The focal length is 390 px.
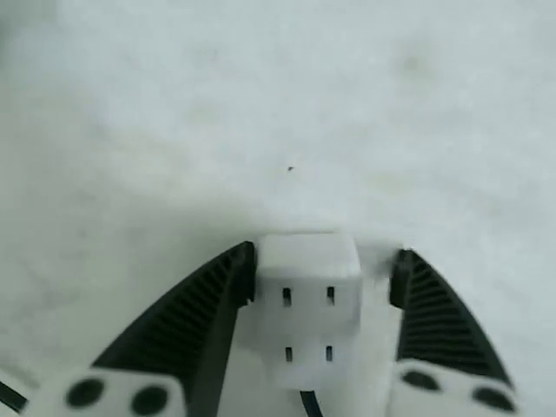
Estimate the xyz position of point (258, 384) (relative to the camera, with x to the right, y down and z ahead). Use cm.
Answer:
(-1.1, 7.0, 15.7)

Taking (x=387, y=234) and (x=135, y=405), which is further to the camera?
(x=387, y=234)

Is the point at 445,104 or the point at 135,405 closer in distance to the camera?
the point at 135,405

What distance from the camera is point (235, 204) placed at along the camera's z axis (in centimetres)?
13.2

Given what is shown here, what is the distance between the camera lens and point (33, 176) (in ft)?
0.43

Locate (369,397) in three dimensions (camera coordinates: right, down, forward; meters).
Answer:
(0.034, 0.076, 0.159)

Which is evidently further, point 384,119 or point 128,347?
point 384,119

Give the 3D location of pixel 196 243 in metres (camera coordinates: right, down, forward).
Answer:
(-0.031, 0.012, 0.137)

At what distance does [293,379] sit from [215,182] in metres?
0.07

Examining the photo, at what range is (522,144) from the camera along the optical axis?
0.12 m

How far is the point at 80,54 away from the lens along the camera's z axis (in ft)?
0.38

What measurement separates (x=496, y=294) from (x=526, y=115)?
61 mm

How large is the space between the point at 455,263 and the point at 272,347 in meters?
0.07

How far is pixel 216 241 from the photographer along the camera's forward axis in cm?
13.7

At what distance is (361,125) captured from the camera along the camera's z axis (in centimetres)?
11.9

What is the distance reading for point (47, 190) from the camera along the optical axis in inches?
5.26

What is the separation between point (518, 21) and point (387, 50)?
0.04m

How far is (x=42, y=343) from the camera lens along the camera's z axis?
152 millimetres

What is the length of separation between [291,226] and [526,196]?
0.244ft

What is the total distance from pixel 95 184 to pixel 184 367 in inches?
3.00

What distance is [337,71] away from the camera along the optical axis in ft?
0.37
